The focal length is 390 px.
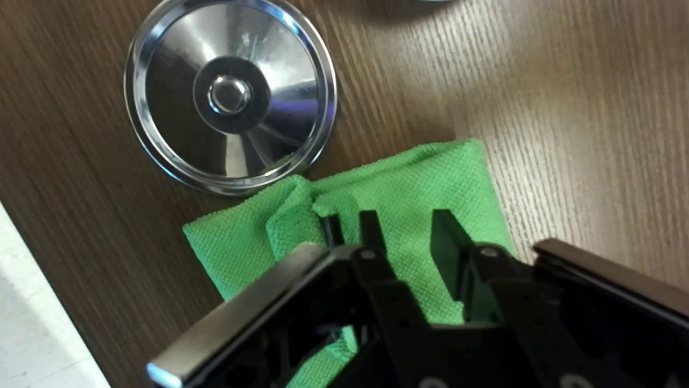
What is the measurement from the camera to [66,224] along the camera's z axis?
0.673 ft

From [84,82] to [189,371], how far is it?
169 millimetres

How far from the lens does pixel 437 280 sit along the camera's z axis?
14.3cm

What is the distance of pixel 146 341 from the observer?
0.222 m

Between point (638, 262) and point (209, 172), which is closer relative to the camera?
point (209, 172)

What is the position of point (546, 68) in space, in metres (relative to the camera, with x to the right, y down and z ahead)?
(0.098, -0.062, 0.193)

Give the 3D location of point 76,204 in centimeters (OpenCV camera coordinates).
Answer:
(-13.8, 0.5, 20.3)

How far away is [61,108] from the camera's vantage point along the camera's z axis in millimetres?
192

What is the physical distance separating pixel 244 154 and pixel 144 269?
0.085 meters

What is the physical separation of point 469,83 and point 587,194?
88mm

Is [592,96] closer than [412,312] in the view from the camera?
No

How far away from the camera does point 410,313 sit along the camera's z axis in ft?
0.310

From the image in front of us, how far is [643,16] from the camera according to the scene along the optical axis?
0.190 m

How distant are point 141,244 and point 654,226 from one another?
10.84 inches

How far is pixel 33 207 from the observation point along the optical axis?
0.203 metres

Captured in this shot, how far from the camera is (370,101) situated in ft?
0.636

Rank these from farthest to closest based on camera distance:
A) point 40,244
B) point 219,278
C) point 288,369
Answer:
point 40,244 > point 219,278 > point 288,369

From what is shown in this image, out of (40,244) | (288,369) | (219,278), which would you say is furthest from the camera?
(40,244)

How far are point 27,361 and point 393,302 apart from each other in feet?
4.210

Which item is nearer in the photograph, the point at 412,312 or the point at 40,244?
the point at 412,312

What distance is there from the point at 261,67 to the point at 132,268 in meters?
0.127

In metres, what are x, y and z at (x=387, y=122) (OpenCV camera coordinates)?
(0.021, -0.036, 0.196)

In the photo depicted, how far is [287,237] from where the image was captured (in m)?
0.175
